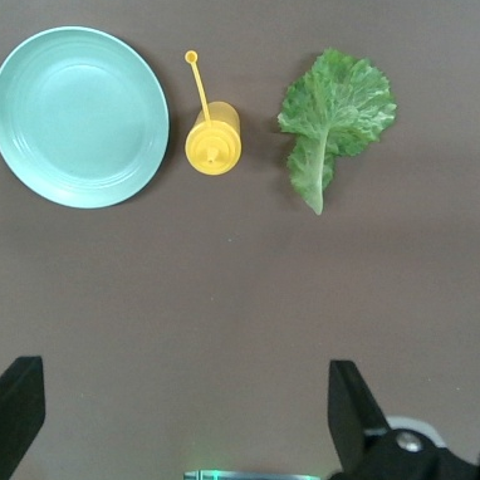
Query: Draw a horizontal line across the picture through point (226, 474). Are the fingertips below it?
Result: nope
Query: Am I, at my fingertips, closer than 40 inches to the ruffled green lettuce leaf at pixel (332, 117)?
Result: yep
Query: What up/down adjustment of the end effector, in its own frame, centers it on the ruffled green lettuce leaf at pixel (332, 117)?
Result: up by 3.9 inches
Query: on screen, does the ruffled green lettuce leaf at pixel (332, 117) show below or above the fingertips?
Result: above
